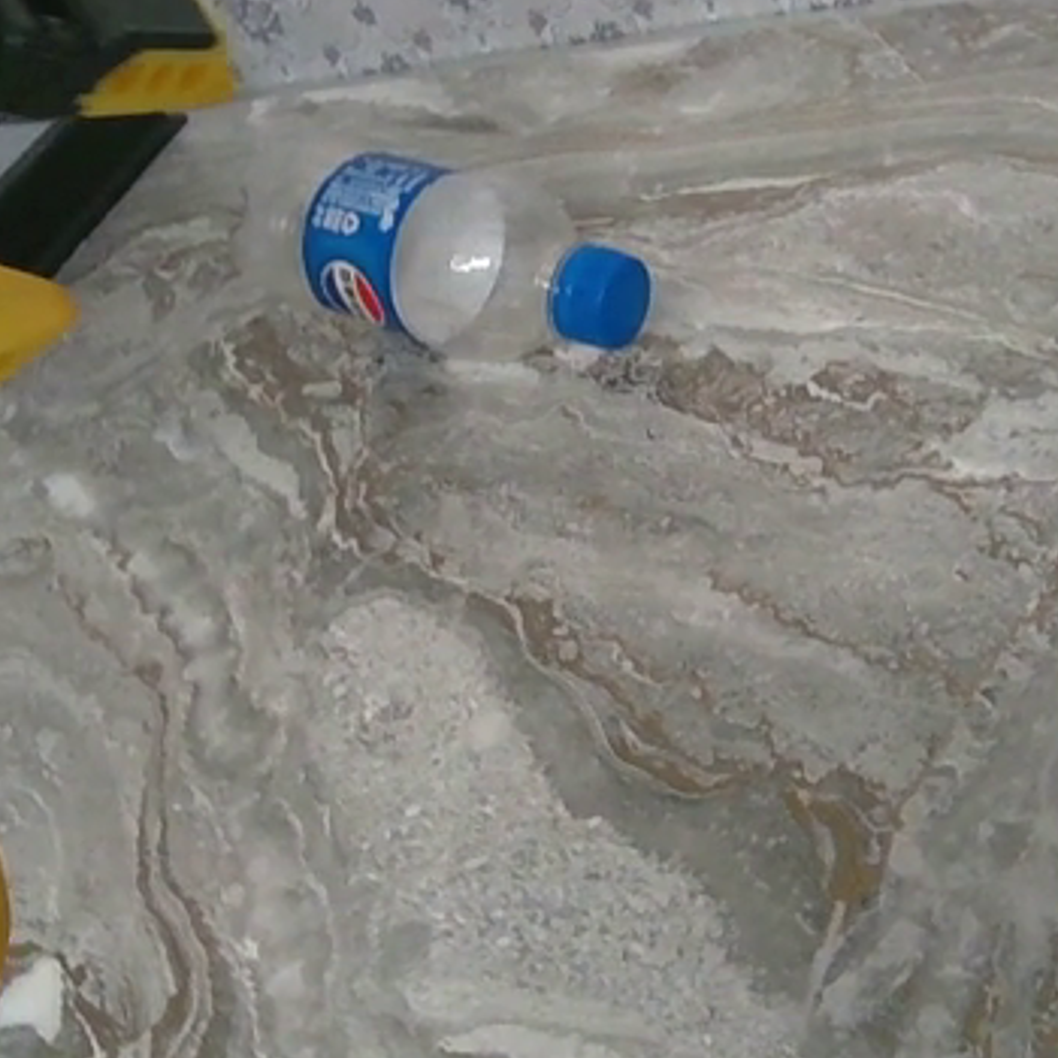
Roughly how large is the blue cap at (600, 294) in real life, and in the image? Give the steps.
Physical span ≈ 3.0 cm
Edge pixels: (586, 344), (615, 248)
Span in the image = sqrt((615 - 586)^2 + (344 - 248)^2) = 100 px
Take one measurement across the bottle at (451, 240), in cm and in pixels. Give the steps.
Physical span ≈ 5.9 cm
Edge pixels: (433, 351), (463, 172)
Span in the image = sqrt((463 - 433)^2 + (351 - 172)^2) = 181 px
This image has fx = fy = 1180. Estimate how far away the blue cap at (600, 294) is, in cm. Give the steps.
Distance = focal length * physical span / span in the image = 1180 * 3.0 / 100 = 35.4 cm
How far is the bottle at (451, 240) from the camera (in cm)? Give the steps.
Distance = focal length * physical span / span in the image = 1180 * 5.9 / 181 = 38.5 cm
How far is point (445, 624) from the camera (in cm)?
32.7
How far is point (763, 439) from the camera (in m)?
0.340
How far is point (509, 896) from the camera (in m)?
0.268
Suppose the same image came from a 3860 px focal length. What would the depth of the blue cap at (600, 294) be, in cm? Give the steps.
Distance = focal length * physical span / span in the image = 3860 * 3.0 / 100 = 115.8 cm
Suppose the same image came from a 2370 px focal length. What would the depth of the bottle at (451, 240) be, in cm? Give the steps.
Distance = focal length * physical span / span in the image = 2370 * 5.9 / 181 = 77.3 cm
